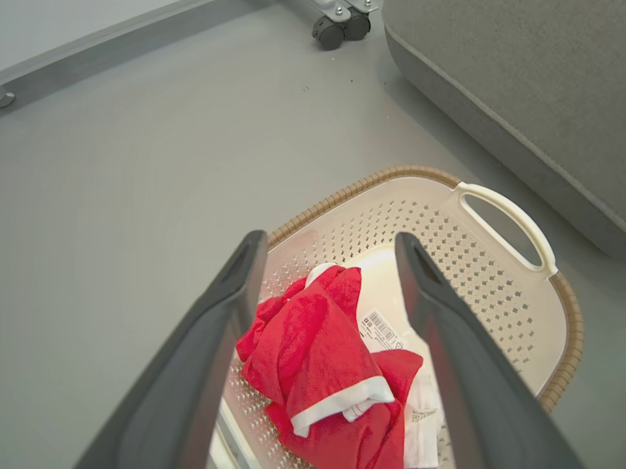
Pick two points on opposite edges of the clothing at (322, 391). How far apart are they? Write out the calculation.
Physical size ≈ 13.5 cm
Edge pixels: (273, 423), (386, 351)
Size in the image = √((386 − 273)² + (423 − 351)²) = 134 px
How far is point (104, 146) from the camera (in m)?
0.507
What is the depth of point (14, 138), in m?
0.508
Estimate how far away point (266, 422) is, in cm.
29.1
